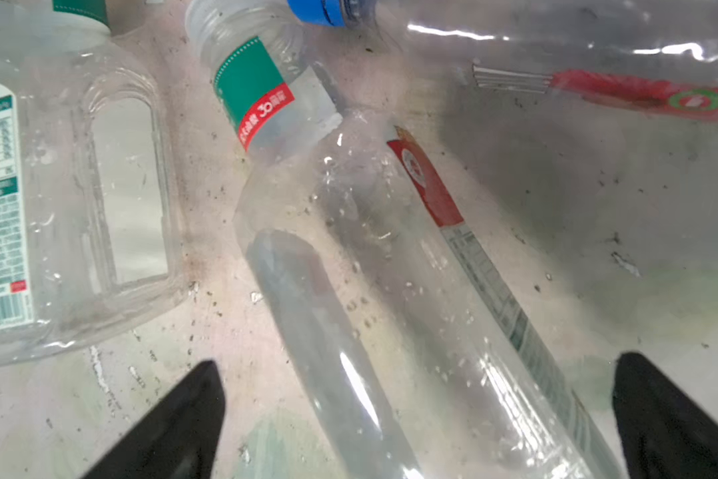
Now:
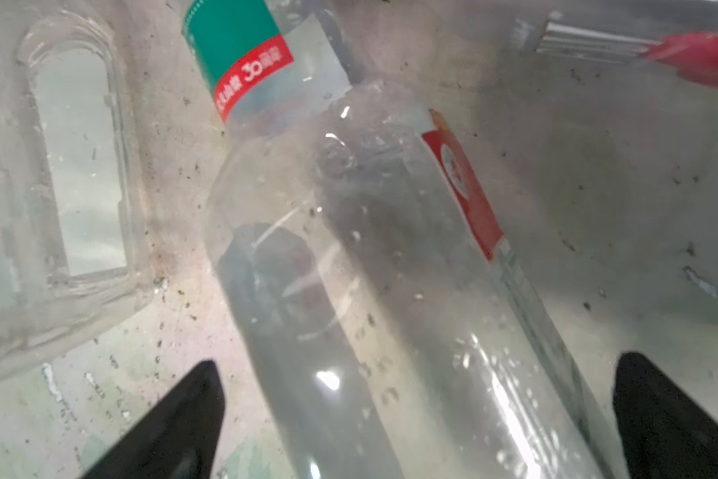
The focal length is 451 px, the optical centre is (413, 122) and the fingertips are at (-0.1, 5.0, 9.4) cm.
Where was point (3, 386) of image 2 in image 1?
[61, 380]
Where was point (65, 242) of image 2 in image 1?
[114, 256]
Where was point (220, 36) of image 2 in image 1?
[240, 88]
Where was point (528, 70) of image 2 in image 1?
[482, 100]
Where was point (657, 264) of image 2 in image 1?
[590, 251]
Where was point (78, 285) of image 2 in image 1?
[124, 290]
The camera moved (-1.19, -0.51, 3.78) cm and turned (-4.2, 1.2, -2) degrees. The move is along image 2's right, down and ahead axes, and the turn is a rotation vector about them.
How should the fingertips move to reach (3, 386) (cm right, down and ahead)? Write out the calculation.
In image 1: (61, 380)
Lens distortion: small
With the camera's turn undone = (61, 380) rotated by (4.2, -1.2, 2) degrees = (51, 330)
Disparity in y = 330 − 386 = -56 px
Pixels from centre = 330 − 122 = 208 px
Depth = (focal length × move down − pixels from centre × move ahead) / disparity = (451 × (-0.51) − 208 × 3.78) / (-56) = (-230.01 − 786.24) / (-56) = -1016.25 / (-56) = 18.1 cm
Right of the camera ≈ -16.6 cm
Down from the camera ≈ 9.8 cm
From the fingertips = (right, down, depth) − fingertips = (-16.6, 9.8, 18.1) − (-0.1, 5.0, 9.4) = (-16.5, 4.8, 8.7) cm
Between the fingers? no
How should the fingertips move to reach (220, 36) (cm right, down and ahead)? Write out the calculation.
In image 1: (240, 88)
Lens distortion: small, but non-square pixels can throw off triangulation
Depth ≈ 10.9 cm
Right of the camera = (x − centre x) × depth / focal length = (220 − 413) × 10.9 / 451 = -4.7 cm
Down from the camera = (y − centre y) × depth / focal length = (36 − 122) × 10.9 / 451 = -2.1 cm
From the fingertips = (right, down, depth) − fingertips = (-4.7, -2.1, 10.9) − (-0.1, 5.0, 9.4) = (-4.6, -7.1, 1.5) cm
Between the fingers? no
